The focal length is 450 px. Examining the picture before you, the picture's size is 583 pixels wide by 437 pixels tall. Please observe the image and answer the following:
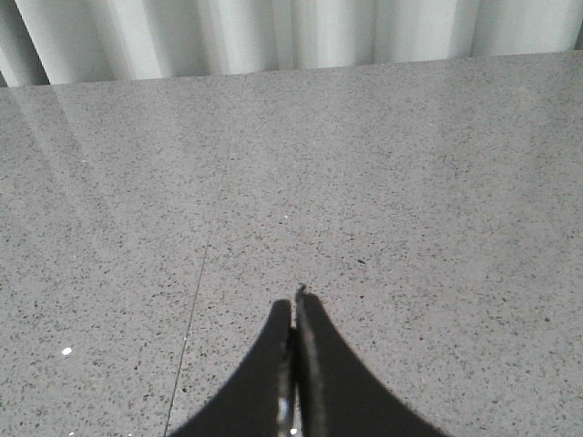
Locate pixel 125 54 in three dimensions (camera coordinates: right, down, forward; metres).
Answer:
(-0.225, -0.212, 0.624)

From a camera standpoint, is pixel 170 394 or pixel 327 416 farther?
pixel 170 394

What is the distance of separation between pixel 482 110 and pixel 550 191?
0.145 m

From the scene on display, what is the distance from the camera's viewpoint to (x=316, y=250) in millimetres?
355

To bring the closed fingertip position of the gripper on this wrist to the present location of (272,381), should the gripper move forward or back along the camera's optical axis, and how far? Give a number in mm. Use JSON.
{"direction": "back", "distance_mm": 41}

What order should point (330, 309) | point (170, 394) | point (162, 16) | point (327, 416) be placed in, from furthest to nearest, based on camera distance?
point (162, 16), point (330, 309), point (170, 394), point (327, 416)

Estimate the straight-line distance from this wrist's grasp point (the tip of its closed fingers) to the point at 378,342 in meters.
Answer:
0.189

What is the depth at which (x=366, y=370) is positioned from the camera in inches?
3.13

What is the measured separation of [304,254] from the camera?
0.353 meters

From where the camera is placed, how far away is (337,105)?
53.5 centimetres

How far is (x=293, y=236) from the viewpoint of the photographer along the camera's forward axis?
369 mm

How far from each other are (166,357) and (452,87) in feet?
1.465

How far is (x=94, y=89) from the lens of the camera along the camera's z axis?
2.025 feet

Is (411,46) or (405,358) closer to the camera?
(405,358)

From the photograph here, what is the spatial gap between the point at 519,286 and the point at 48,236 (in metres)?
0.378

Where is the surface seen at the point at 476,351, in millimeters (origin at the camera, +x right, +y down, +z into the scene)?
(117, 89, 280)

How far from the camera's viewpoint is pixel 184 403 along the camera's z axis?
0.881ft

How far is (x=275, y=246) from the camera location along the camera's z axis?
0.362 meters

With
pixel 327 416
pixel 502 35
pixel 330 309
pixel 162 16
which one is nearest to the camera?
pixel 327 416

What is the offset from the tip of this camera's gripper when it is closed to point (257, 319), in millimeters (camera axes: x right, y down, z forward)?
(-25, 45, 193)

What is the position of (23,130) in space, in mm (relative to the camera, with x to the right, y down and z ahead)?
(-318, -93, 543)

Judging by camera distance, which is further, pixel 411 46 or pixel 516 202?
pixel 411 46

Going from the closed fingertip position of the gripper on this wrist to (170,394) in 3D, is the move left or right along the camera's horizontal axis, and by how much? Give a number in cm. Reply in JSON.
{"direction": "left", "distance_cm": 7.4}

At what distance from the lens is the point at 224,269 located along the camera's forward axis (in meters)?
0.346

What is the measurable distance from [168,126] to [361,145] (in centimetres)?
22.6

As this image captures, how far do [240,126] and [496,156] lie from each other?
27.2cm

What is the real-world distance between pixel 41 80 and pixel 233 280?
0.511 m
